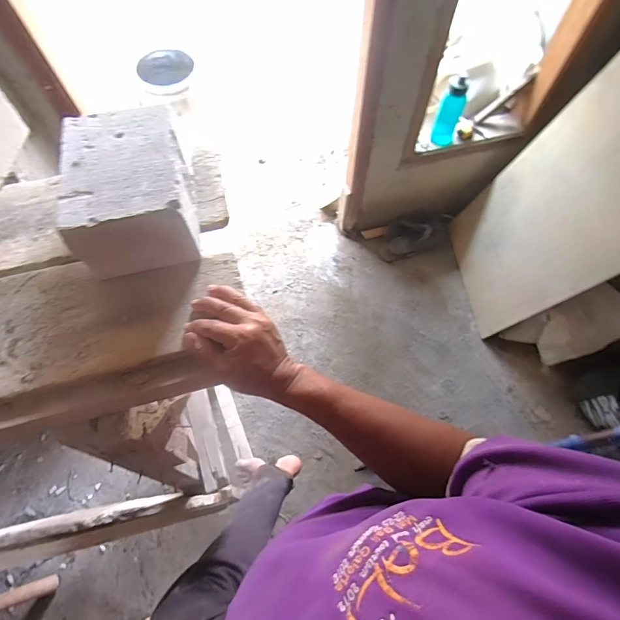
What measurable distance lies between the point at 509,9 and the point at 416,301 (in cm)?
119.9

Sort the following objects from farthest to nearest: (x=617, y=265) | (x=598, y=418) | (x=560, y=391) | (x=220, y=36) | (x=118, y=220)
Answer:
1. (x=220, y=36)
2. (x=560, y=391)
3. (x=598, y=418)
4. (x=617, y=265)
5. (x=118, y=220)

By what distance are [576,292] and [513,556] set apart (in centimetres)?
128.6

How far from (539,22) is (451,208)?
0.707 meters

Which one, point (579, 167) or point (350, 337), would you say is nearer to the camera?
point (579, 167)

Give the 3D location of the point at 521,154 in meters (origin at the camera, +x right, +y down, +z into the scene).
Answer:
(0.794, -0.585, 1.370)

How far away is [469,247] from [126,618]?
181.0 centimetres

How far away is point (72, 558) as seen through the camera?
1198mm

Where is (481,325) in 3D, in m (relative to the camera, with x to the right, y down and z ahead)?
(0.737, 0.066, 1.563)

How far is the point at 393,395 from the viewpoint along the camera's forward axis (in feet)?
4.723

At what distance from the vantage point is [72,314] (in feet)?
1.483

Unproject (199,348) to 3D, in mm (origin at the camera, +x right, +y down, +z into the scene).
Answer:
(-124, 44, 409)

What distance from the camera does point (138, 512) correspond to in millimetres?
720

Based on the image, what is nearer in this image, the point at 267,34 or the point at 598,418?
the point at 598,418

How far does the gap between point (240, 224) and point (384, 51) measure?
1.016 meters

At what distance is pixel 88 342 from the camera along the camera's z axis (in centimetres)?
43.5

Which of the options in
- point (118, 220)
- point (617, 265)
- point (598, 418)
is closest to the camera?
point (118, 220)

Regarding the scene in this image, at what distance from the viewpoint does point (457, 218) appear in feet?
5.234

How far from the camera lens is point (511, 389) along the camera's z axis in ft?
4.577

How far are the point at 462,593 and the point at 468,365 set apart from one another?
54.32 inches

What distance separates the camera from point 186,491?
2.592 ft

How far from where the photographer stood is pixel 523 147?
137.4 cm
